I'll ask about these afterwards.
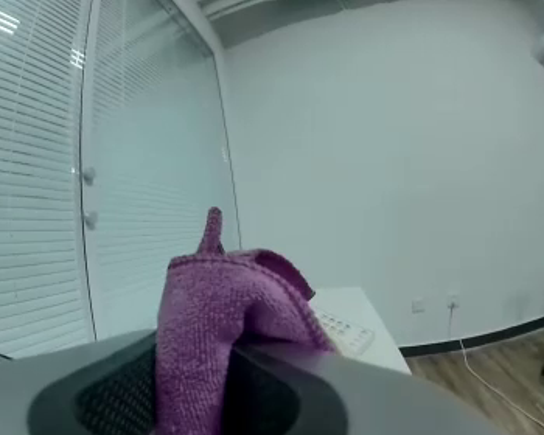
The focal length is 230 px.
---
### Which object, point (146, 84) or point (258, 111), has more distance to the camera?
point (258, 111)

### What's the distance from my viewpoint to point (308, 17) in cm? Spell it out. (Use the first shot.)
one hundred sixty-three centimetres

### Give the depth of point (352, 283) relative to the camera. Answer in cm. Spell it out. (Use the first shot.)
one hundred fifty-five centimetres

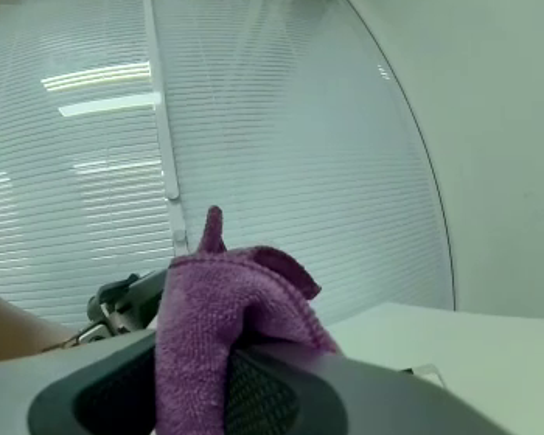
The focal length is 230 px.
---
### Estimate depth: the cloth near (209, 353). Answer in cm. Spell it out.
seven centimetres

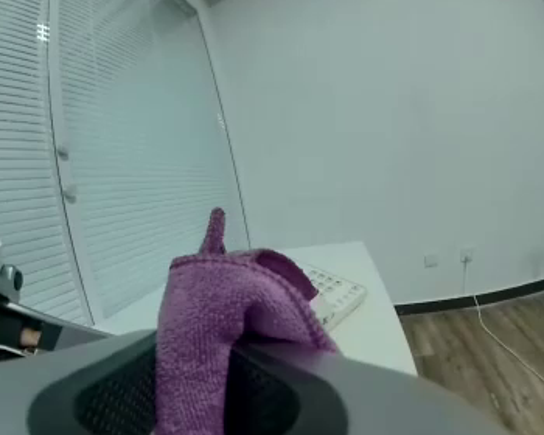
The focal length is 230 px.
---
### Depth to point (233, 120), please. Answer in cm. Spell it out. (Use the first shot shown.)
one hundred sixty-five centimetres

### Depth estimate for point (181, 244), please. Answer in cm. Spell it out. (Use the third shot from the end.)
eighty-seven centimetres

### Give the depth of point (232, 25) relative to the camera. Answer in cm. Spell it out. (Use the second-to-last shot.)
seventy-six centimetres

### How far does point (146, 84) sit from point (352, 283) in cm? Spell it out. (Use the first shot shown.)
one hundred fifty-eight centimetres

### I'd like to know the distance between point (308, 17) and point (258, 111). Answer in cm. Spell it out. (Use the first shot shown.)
ninety-four centimetres

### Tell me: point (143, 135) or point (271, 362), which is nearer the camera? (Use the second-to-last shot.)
point (271, 362)

